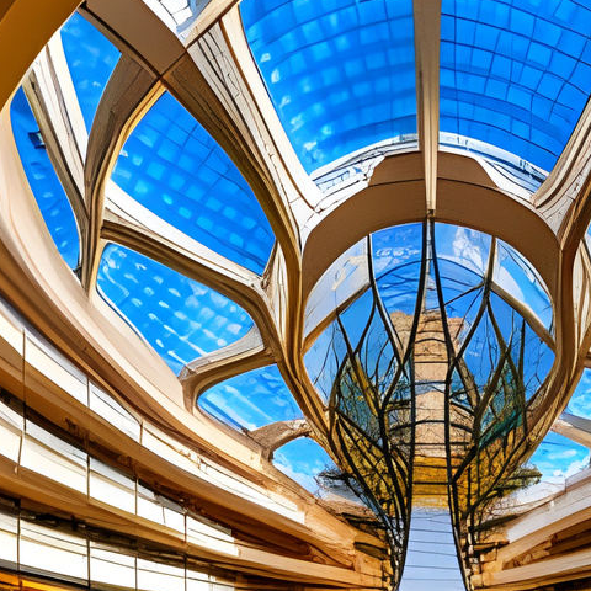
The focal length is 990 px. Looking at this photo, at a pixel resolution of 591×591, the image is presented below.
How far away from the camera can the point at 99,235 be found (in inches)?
757

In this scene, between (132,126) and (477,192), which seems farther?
(477,192)

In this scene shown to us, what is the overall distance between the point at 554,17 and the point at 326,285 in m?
12.4

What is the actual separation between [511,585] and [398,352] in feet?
65.8

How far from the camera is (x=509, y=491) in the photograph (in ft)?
154

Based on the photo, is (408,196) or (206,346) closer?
(408,196)

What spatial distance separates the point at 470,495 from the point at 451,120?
3008 cm

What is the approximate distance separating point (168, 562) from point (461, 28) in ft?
63.9

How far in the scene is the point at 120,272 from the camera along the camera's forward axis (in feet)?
75.5

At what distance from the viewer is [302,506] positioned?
4357 centimetres

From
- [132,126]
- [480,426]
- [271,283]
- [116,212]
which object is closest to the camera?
[132,126]

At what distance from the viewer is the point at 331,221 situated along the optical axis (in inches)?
898

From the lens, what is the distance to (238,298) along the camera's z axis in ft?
81.3

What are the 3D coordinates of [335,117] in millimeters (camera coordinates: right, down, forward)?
(811, -3474, 19512)

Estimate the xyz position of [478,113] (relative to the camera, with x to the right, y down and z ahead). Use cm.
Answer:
(372, -370, 1991)

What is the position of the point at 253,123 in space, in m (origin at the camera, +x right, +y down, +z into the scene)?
(-0.70, -2.96, 17.46)

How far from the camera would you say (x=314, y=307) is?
27735mm

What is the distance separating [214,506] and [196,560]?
1972 mm

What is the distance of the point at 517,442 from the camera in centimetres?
3806

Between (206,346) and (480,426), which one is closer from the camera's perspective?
(206,346)

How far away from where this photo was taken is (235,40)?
51.8 feet

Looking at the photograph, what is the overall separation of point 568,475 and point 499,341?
1580 centimetres

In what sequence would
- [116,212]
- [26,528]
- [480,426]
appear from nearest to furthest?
[26,528], [116,212], [480,426]
